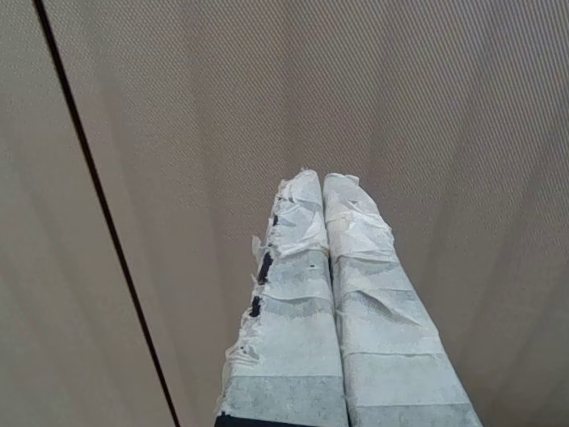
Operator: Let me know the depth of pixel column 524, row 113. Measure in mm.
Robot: Depth: 234 mm.
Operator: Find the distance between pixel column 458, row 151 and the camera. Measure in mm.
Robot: It's about 249 mm away.
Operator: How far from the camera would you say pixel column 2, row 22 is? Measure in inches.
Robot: 7.8 in from the camera.
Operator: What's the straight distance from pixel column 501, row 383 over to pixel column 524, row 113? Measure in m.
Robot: Approximately 0.256 m.
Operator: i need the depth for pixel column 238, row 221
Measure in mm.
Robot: Somewhere near 278 mm.
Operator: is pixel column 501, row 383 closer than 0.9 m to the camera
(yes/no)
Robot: Yes.
